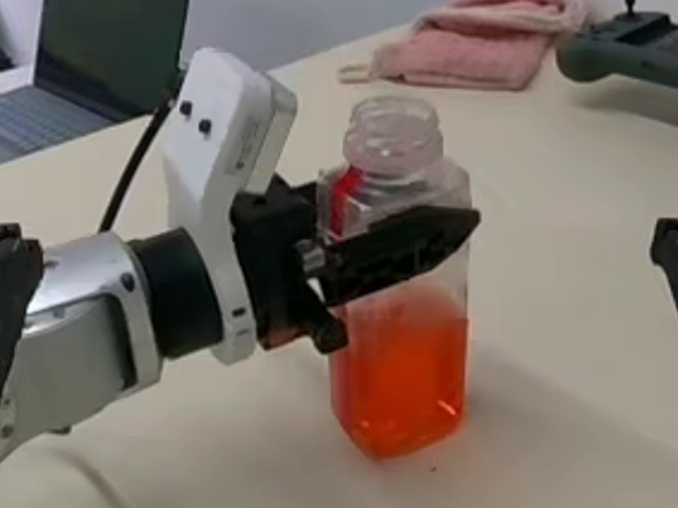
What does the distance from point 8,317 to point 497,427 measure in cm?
39.9

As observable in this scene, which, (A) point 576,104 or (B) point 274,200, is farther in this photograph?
(A) point 576,104

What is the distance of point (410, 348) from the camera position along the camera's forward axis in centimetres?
43.3

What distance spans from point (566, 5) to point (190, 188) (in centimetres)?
65.5

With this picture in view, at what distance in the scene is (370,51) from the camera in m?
0.95

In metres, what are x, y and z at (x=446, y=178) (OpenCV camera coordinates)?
(0.046, -0.033, 0.407)

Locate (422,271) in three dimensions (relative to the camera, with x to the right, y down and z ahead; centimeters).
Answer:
(3.6, 0.7, 41.5)

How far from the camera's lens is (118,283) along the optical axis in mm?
352

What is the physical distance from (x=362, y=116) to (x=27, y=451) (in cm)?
23.6

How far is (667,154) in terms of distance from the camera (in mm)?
711

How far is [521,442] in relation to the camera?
18.19 inches

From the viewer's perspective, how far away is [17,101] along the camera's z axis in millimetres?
1211

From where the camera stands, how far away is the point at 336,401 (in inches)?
18.34

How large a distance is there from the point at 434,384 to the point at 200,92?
18.1 cm

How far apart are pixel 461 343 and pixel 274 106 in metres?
0.17

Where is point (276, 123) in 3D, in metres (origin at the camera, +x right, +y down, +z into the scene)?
(-0.023, -0.049, 0.350)

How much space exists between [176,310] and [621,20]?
552mm

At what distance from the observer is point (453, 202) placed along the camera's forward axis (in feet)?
1.34

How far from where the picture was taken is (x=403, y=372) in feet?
1.44
